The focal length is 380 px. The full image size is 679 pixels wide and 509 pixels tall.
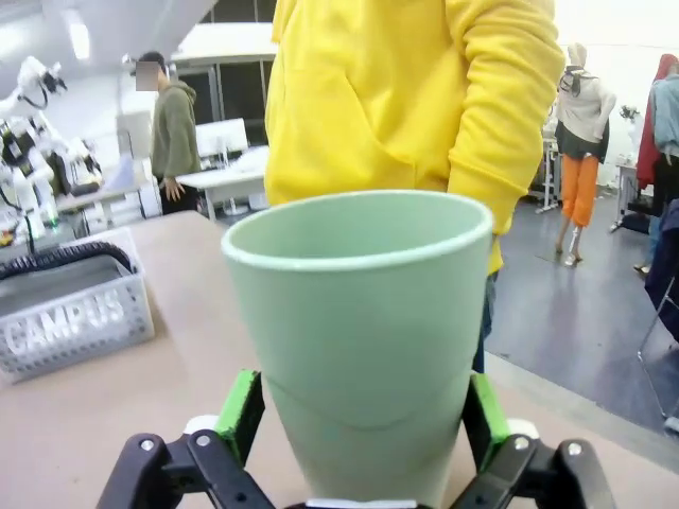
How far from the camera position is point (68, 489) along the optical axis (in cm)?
18.3

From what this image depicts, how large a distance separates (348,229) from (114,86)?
19.686 ft

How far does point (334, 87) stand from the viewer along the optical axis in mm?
413

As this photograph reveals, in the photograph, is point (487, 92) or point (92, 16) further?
point (92, 16)

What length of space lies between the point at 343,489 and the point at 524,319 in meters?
1.890

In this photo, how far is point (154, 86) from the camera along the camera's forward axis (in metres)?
2.006

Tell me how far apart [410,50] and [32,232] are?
7.357 feet

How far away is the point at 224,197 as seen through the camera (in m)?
1.764

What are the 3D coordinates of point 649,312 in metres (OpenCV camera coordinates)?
(1.694, 0.268, 1.599)

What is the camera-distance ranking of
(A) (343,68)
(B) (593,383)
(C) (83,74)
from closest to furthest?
1. (A) (343,68)
2. (B) (593,383)
3. (C) (83,74)

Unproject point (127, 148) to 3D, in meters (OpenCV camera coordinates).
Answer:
(-3.109, -1.674, 4.840)

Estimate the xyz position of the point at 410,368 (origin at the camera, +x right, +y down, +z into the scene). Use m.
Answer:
(0.019, 0.029, 0.103)

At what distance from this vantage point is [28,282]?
31.2 cm

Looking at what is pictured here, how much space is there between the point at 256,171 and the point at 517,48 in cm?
172.5

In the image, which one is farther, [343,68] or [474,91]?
[343,68]

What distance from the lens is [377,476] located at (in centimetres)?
12.3

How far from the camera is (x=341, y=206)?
0.158m

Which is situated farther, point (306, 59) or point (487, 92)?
point (306, 59)

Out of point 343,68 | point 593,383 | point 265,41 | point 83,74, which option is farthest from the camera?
point 265,41

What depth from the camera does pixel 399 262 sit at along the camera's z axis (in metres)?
0.089

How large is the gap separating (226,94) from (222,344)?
6.009 metres

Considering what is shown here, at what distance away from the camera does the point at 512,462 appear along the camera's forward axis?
0.275 feet

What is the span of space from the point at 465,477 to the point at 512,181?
0.286 meters
